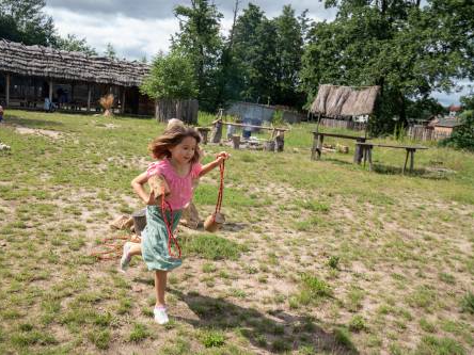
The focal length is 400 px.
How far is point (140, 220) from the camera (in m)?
5.605
